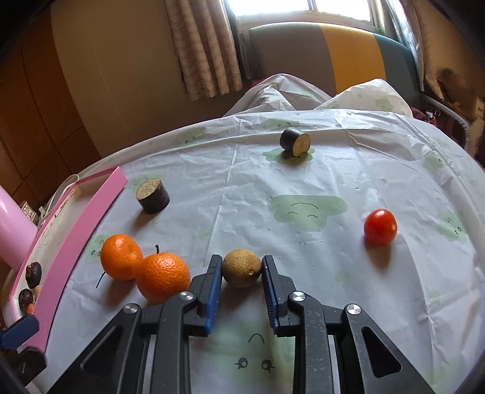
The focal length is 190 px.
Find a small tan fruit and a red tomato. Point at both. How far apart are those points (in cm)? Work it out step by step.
Small tan fruit: pixel (241, 265), depth ≈ 10.8 cm
Red tomato: pixel (379, 225), depth ≈ 10.7 cm
Gap in the image plane ≈ 10.2 cm
Depth gap = 10.8 − 10.7 = 0.1 cm
Total distance = √(gap in the image plane² + depth gap²) = √(10.2² + 0.1²) = 10.2 cm
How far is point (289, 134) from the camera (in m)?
0.208
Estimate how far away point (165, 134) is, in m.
0.327
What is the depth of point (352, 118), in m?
0.264
